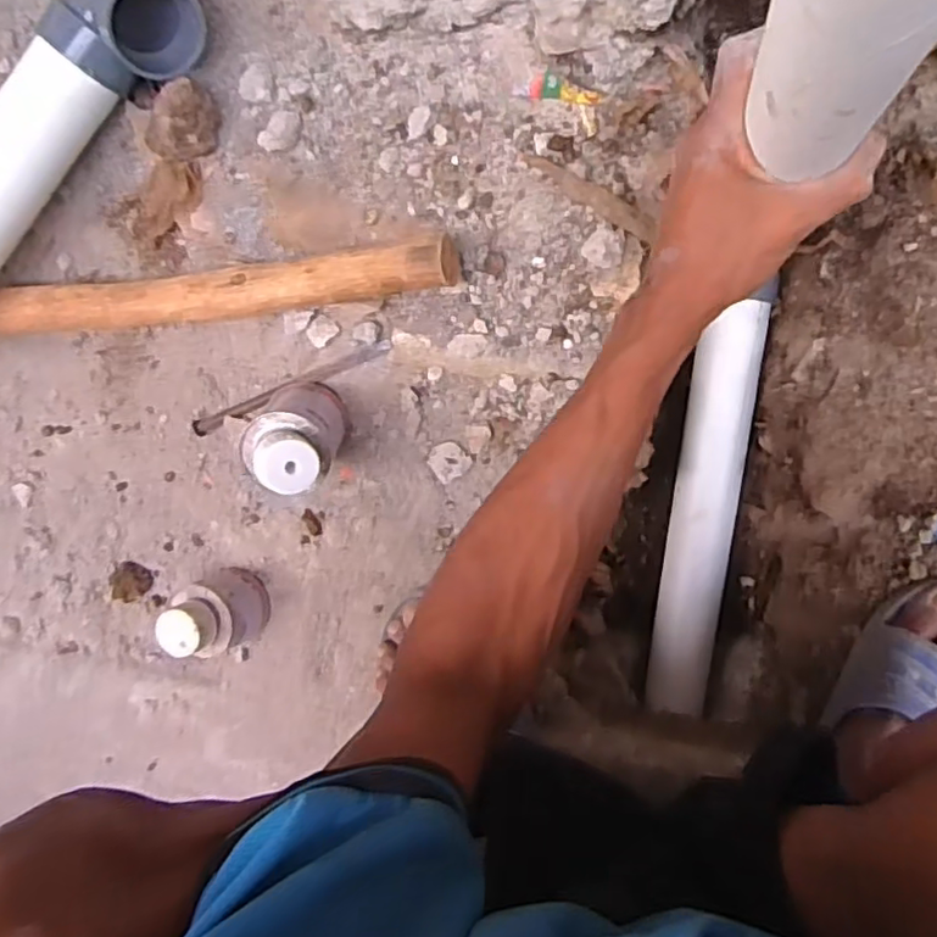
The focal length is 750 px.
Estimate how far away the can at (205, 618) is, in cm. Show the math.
Opposite edges: (154, 640), (267, 591)
Actual span ≈ 10.4 cm
Span in pixels = √((267 - 154)² + (640 - 591)²) = 123 px
Depth = focal length × actual span / span in pixels = 750 × 10.4 / 123 = 63.4 cm
